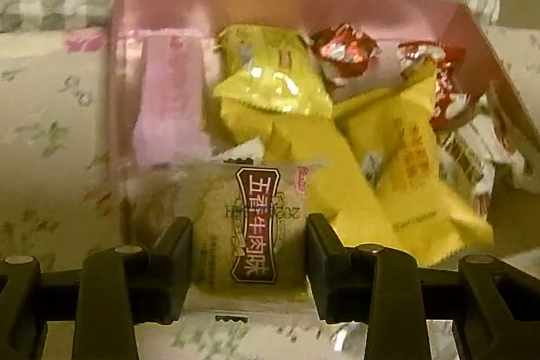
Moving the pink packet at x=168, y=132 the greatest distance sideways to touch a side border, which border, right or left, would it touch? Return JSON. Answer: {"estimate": "right"}
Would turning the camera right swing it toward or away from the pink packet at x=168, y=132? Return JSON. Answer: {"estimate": "away from"}
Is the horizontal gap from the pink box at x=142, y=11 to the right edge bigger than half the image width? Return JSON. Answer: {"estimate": "yes"}
